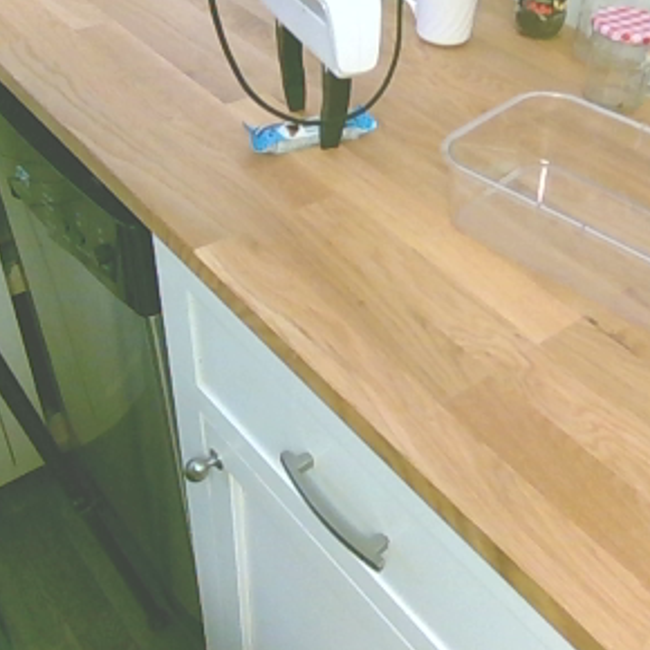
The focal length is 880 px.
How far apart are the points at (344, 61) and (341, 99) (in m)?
0.08
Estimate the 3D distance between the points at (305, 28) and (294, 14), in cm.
2.6
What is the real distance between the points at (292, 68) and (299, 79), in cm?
1.5
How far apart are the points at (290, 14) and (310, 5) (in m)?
0.05
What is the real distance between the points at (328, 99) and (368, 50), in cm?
7.8
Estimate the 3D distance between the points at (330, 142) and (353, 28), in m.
0.14
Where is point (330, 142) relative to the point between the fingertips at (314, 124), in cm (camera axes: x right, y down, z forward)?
2.1, 2.3, -3.8
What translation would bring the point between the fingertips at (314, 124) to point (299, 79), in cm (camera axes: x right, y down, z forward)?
-1.7, -4.7, 0.9
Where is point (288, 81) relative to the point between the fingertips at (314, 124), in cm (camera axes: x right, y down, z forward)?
-2.8, -4.3, 0.4
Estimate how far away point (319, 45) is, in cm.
76.6
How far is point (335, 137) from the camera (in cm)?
83.9
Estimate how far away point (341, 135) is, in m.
0.84
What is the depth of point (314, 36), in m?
0.77
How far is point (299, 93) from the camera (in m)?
0.90
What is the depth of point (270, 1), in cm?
84.6
